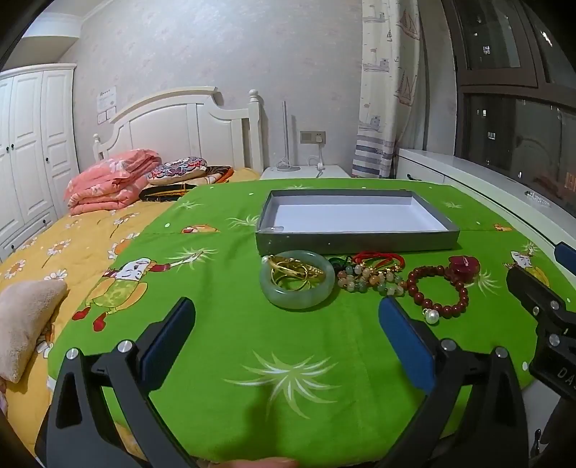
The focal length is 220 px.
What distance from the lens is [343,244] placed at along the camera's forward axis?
10.37 inches

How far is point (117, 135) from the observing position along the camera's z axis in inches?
50.94

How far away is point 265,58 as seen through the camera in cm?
113.1

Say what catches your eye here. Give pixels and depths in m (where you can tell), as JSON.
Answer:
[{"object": "pastel strand", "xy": [371, 281]}, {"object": "green printed cloth", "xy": [223, 324], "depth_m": 0.187}, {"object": "pale green bangle", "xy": [297, 299]}, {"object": "shallow grey tray", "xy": [356, 240], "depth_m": 0.260}]

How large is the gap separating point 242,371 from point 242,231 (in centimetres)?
22.5

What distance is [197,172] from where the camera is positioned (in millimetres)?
1113

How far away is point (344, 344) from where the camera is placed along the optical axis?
0.16 metres

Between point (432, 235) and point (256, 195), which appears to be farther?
point (256, 195)

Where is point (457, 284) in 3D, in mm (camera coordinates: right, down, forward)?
(195, 54, 195)

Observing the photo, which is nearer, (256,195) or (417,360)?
(417,360)

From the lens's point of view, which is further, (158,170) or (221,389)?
(158,170)

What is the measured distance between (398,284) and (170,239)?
1.093 ft

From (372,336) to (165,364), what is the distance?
0.16m

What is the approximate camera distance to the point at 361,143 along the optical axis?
114.1 centimetres

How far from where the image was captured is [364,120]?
1083 mm

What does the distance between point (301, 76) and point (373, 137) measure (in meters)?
0.65

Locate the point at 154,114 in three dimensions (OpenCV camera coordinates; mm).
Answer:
(-974, -904, 1241)

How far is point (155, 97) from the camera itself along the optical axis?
1.17 meters
